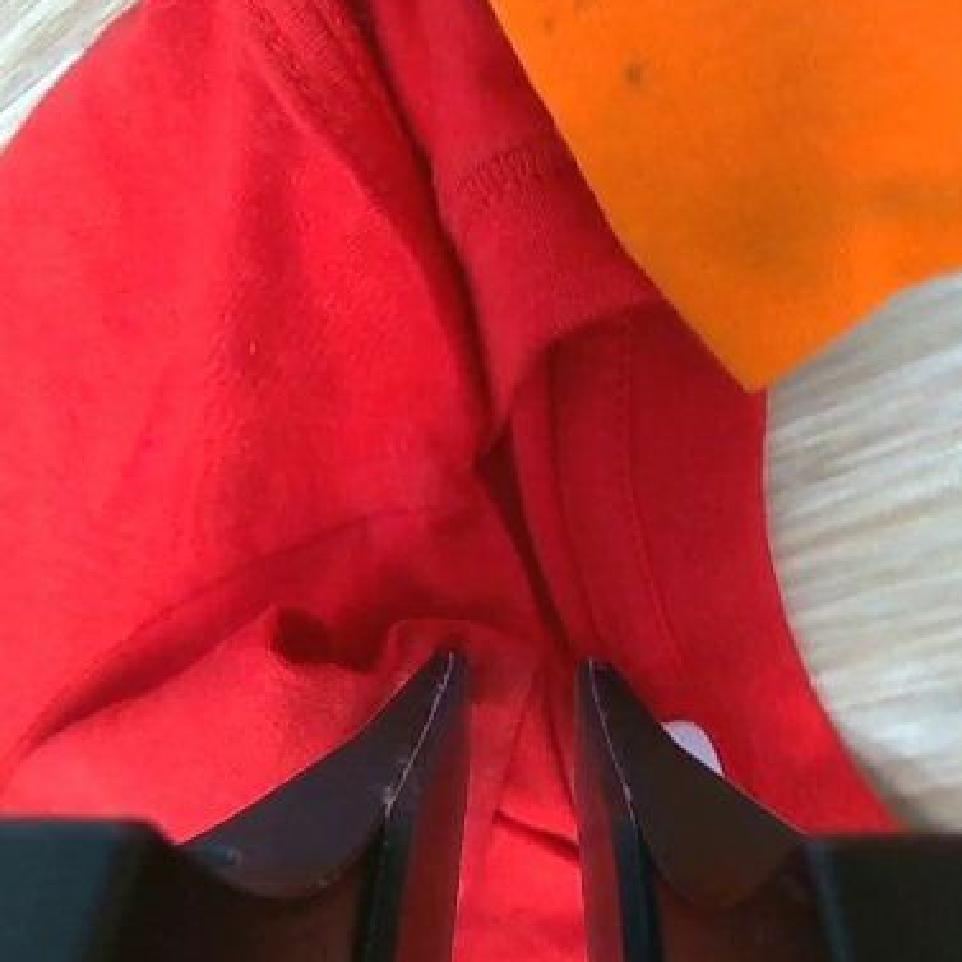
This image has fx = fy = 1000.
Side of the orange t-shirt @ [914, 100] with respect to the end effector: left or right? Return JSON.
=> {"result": "right"}
